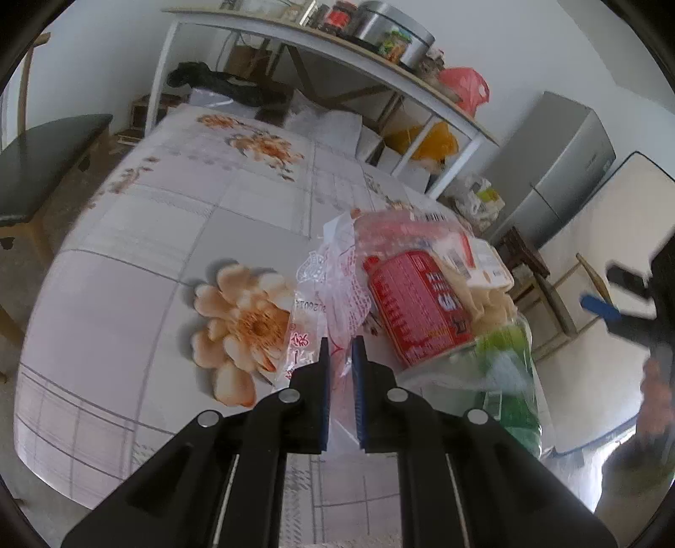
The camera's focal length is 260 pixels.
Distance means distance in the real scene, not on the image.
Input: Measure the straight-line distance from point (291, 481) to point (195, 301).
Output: About 12.6 cm.
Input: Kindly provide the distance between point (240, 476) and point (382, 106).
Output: About 196.5 cm.
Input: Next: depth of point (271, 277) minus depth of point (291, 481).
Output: Point (271, 277) sits 9.0 cm further back.
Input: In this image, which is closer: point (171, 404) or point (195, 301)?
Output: Point (171, 404) is closer to the camera.
